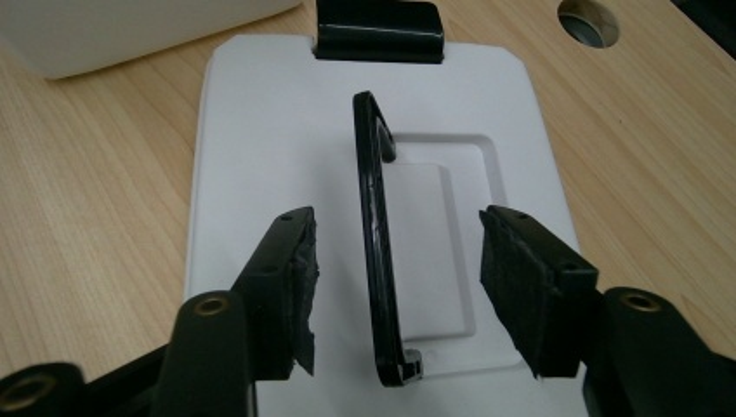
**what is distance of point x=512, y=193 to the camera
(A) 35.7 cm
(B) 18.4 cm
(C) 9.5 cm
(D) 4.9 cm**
(B) 18.4 cm

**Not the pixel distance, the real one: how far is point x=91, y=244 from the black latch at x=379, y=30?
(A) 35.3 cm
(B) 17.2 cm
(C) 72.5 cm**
(B) 17.2 cm

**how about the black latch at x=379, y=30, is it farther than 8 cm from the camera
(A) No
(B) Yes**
(B) Yes

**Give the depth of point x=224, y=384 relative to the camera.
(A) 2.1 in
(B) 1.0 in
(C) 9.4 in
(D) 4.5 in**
(A) 2.1 in

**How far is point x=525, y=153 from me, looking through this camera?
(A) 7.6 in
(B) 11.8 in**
(A) 7.6 in

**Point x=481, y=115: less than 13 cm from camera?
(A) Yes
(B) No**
(B) No

